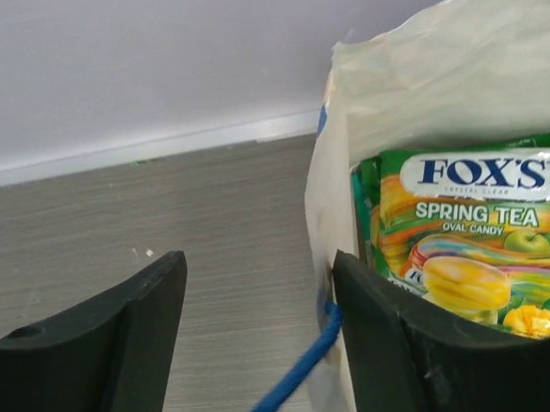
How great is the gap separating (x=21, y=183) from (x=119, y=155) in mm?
139

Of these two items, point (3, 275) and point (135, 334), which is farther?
point (3, 275)

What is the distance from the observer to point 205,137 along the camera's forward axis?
447 mm

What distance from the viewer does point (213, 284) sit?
1.371 ft

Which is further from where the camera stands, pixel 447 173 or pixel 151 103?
pixel 151 103

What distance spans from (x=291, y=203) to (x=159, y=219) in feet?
0.499

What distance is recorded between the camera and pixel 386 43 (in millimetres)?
155

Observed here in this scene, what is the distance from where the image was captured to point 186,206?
438mm

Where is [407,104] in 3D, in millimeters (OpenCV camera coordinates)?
(73, -56, 217)

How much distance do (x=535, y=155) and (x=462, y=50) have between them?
136 mm

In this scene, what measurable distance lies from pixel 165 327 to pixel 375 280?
2.46 inches

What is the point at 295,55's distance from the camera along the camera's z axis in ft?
1.078

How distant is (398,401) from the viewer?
0.252 feet

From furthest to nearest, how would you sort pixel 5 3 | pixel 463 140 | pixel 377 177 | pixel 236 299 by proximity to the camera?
pixel 236 299, pixel 377 177, pixel 463 140, pixel 5 3

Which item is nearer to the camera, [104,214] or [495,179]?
[495,179]

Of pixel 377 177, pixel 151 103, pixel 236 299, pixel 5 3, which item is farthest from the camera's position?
pixel 236 299

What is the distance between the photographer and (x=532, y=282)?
250 mm

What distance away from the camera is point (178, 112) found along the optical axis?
0.405m

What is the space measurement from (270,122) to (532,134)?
9.69 inches

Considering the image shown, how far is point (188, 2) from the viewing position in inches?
10.03

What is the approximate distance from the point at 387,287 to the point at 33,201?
0.497 m

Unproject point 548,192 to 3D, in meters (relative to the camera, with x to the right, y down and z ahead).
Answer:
(0.178, -0.009, 0.257)

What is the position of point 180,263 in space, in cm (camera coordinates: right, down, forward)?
(-3.3, 2.0, 13.4)
